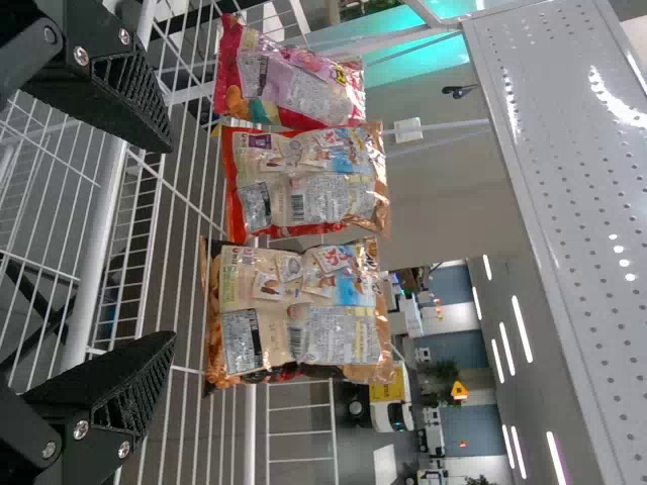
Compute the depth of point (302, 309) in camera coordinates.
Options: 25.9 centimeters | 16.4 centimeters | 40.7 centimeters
40.7 centimeters
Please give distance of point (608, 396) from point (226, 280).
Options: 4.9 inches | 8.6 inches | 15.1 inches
15.1 inches
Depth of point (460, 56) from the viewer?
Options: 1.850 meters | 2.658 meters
1.850 meters
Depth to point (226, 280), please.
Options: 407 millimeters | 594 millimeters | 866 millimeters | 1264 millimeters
407 millimeters
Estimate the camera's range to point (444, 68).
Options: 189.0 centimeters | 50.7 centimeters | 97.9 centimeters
189.0 centimeters
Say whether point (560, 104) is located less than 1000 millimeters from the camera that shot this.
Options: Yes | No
Yes
